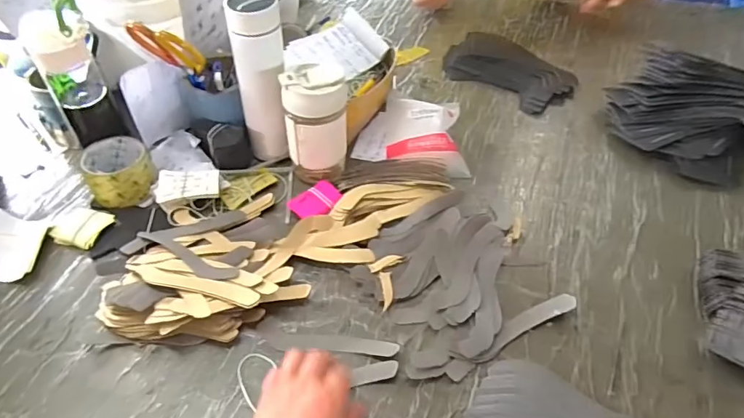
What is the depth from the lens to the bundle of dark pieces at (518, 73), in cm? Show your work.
Edge pixels: (451, 46), (566, 98)
Physical span across the view ≈ 21.7 cm
Span in the image = √((566 - 451)² + (98 - 46)²) = 126 px
Focal length ≈ 470 px
Distance = focal length · physical span / span in the image = 470 · 21.7 / 126 = 80.9 cm
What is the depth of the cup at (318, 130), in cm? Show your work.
Edge pixels: (312, 63), (321, 179)
Physical span across the view ≈ 15.5 cm
Span in the image = √((321 - 312)² + (179 - 63)²) = 116 px
Distance = focal length · physical span / span in the image = 470 · 15.5 / 116 = 62.8 cm
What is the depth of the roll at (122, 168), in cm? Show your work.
Edge pixels: (80, 172), (156, 172)
Physical span across the view ≈ 10.6 cm
Span in the image = 156 - 80 = 76 px
Distance = focal length · physical span / span in the image = 470 · 10.6 / 76 = 65.6 cm
